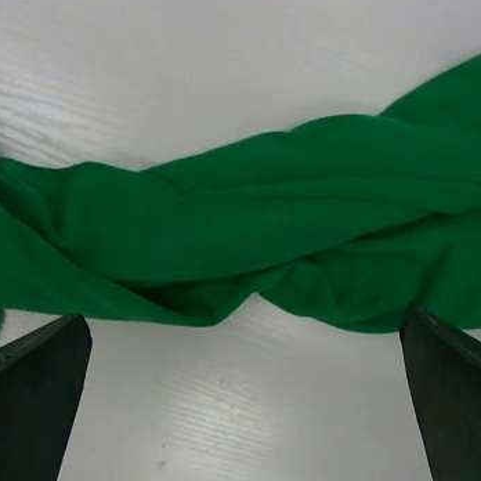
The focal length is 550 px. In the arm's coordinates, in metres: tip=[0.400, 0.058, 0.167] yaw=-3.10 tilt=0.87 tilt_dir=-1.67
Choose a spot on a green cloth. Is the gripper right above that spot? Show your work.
Green cloth: at (351, 220)
Going straight down, the gripper lands at: (216, 290)
Gap right in the picture: about 0.062 m
Gap up in the picture: about 0.031 m
Picture right, in the arm's axes = (cos(yaw), sin(yaw)) = (cos(-3.10), sin(-3.10)) = (-0.999, -0.042)
Picture up, in the arm's axes = (-sin(yaw), cos(yaw)) = (0.042, -0.999)
Move = gap right * picture right + gap up * picture up = 0.062 * (-0.999, -0.042) + 0.031 * (0.042, -0.999) = (-0.061, -0.034) m
New position = tip + move = (0.400, 0.058) + (-0.061, -0.034) = (0.339, 0.024) m
Distance to move = sqrt((-0.061)^2 + (-0.034)^2) = 0.070 m
Lined up (within 0.02 m)? 0.070 >= 0.02, so no
